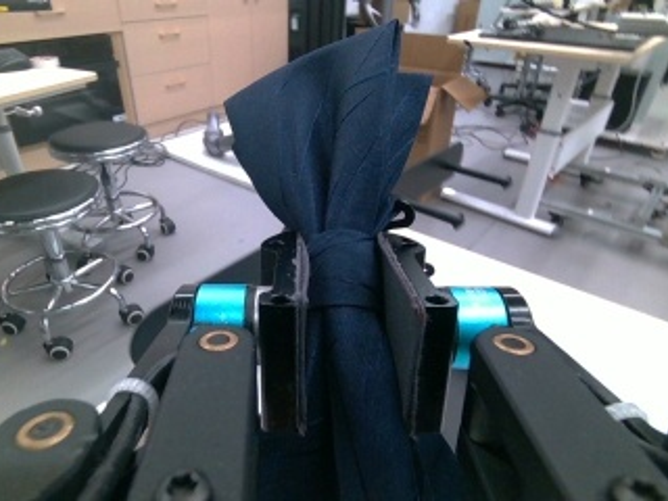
(1) Given the dark navy cloth at (x=343, y=136) and the spot at pixel (x=585, y=32), return the one closer to the camera.
[A] the dark navy cloth at (x=343, y=136)
[B] the spot at pixel (x=585, y=32)
Solution: [A] the dark navy cloth at (x=343, y=136)
(2) Depth of the spot at pixel (x=328, y=218) from the viewer?
[A] 19 cm
[B] 11 cm
[C] 35 cm
Solution: [B] 11 cm
(3) Is the spot at pixel (x=257, y=38) less than 200 cm away from where the picture was taken?
[A] Yes
[B] No
Solution: [B] No
(4) Compare the depth of the spot at pixel (x=128, y=109) and the spot at pixel (x=627, y=343); which is closer to the camera?
[A] the spot at pixel (x=128, y=109)
[B] the spot at pixel (x=627, y=343)
Solution: [B] the spot at pixel (x=627, y=343)
(5) How far is the spot at pixel (x=493, y=120) from me, looking through this camera?
[A] 331 cm
[B] 583 cm
[C] 188 cm
Solution: [A] 331 cm
(6) how far is the dark navy cloth at (x=343, y=136) from the spot at pixel (x=257, y=38) in real life
[A] 333 cm
[B] 183 cm
Solution: [A] 333 cm
(7) What's the camera's distance to the spot at pixel (x=230, y=57)?
[A] 161 cm
[B] 89 cm
[C] 291 cm
Solution: [C] 291 cm
(8) Please determine how far apart the spot at pixel (x=328, y=218) and the spot at pixel (x=585, y=32) are.
[A] 405 cm
[B] 101 cm
[C] 810 cm
[D] 202 cm
Solution: [D] 202 cm
